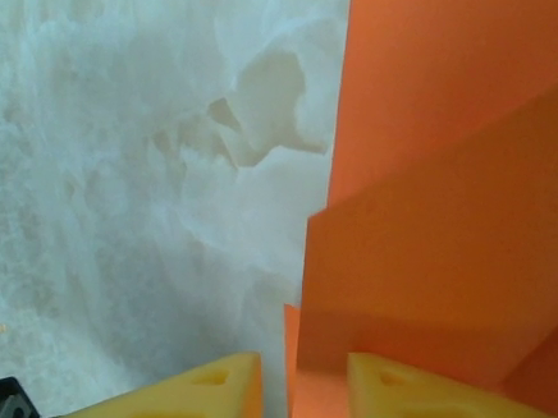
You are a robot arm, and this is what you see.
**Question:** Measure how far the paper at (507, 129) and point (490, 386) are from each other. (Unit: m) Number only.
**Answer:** 0.044

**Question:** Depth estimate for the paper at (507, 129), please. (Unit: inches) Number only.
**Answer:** 3.0

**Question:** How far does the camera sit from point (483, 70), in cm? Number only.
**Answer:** 7.8

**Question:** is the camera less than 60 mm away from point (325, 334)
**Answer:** no

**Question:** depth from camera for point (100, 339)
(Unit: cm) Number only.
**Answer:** 24.7

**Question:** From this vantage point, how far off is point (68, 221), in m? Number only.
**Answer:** 0.251

